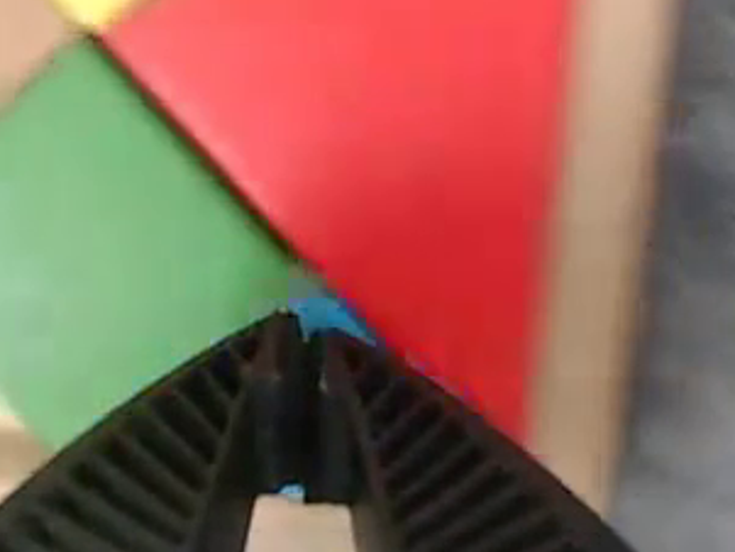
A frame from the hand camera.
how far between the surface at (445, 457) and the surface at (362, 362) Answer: 1.8 cm
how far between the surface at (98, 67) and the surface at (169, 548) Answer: 5.1 cm
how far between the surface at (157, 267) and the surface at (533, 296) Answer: 4.1 cm
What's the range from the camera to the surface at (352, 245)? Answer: 12.1 cm
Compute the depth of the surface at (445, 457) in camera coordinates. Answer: 10.5 cm
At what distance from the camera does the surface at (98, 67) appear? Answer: 11.6 cm
